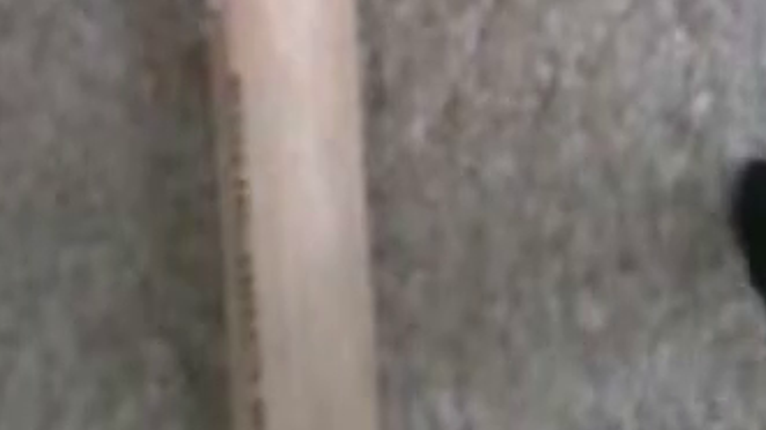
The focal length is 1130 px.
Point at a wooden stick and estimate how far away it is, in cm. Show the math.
Location: (285, 209)
Edges: (222, 183), (363, 175)
Apparent size = √((363 - 222)² + (183 - 175)²) = 141 px
Physical size ≈ 1.4 cm
Depth = focal length × physical size / apparent size = 1130 × 1.4 / 141 = 11.2 cm
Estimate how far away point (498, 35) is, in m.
0.119
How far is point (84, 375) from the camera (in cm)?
12.1
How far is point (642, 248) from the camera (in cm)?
12.2
